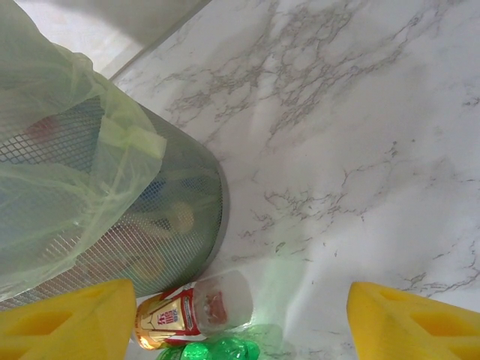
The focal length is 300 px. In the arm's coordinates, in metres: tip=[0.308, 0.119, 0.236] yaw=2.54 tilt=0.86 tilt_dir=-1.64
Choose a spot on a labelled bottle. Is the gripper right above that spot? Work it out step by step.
Labelled bottle: at (190, 313)
Where the gripper would land: (362, 277)
Gap right in the picture ≈ -0.156 m
Gap up in the picture ≈ -0.037 m
Picture right, in the arm's axes = (cos(yaw), sin(yaw)) = (cos(2.54), sin(2.54)) = (-0.824, 0.566)
Picture up, in the arm's axes = (-sin(yaw), cos(yaw)) = (-0.566, -0.824)
Move = gap right × picture right + gap up × picture up = -0.156 × (-0.824, 0.566) + (-0.037) × (-0.566, -0.824) = (0.149, -0.058) m
Target = tip + move = (0.308, 0.119) + (0.149, -0.058) = (0.457, 0.061) m
Distance to move = √(0.149² + (-0.058)²) = 0.160 m
Lined up (within 0.02 m)? 0.160 ≥ 0.02, so no
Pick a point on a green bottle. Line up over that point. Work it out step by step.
Green bottle: at (229, 348)
Where the gripper would land: (362, 277)
Gap right in the picture ≈ -0.122 m
Gap up in the picture ≈ -0.068 m
Picture right, in the arm's axes = (cos(yaw), sin(yaw)) = (cos(2.54), sin(2.54)) = (-0.824, 0.566)
Picture up, in the arm's axes = (-sin(yaw), cos(yaw)) = (-0.566, -0.824)
Move = gap right × picture right + gap up × picture up = -0.122 × (-0.824, 0.566) + (-0.068) × (-0.566, -0.824) = (0.139, -0.013) m
Target = tip + move = (0.308, 0.119) + (0.139, -0.013) = (0.447, 0.106) m
Distance to move = √(0.139² + (-0.013)²) = 0.140 m
Lined up to begin with (within 0.02 m)? 0.140 ≥ 0.02, so no
